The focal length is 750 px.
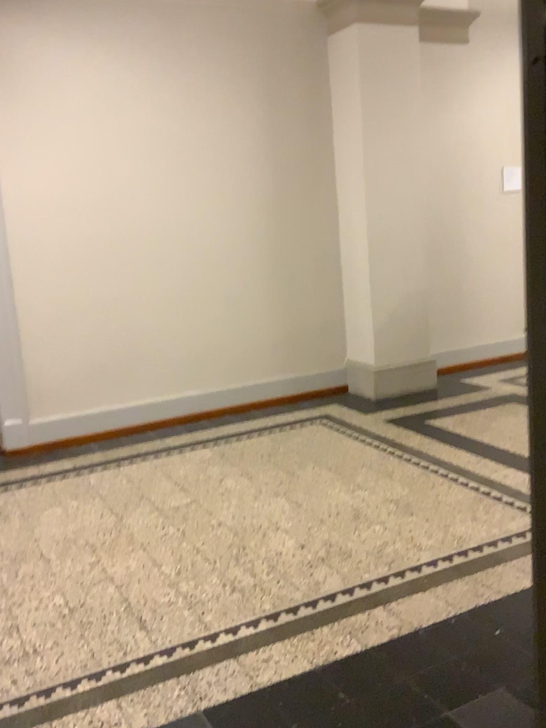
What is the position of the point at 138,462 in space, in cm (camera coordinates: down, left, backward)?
(60, 82, -459)

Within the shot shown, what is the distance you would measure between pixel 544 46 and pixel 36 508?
3348mm

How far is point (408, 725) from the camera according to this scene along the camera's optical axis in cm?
211

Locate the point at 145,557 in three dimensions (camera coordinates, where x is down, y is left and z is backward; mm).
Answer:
(839, 553, -3280)

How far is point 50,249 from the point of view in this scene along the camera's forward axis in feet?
16.3

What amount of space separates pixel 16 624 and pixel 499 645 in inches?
67.8

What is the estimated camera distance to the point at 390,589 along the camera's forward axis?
2.87 meters

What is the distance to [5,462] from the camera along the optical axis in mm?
4836

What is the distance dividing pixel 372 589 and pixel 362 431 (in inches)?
81.0

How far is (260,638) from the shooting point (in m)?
2.59

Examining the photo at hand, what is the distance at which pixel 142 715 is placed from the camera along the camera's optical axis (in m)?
2.24

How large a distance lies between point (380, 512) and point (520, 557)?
0.73 m

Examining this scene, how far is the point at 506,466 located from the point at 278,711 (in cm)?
233

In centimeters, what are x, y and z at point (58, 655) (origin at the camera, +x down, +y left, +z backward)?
(99, 73, -259)

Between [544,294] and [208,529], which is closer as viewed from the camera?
[544,294]

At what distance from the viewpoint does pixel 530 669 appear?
225 centimetres

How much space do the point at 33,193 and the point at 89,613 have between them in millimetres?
3070

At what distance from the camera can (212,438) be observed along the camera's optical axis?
16.4 ft

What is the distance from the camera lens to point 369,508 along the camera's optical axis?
365cm
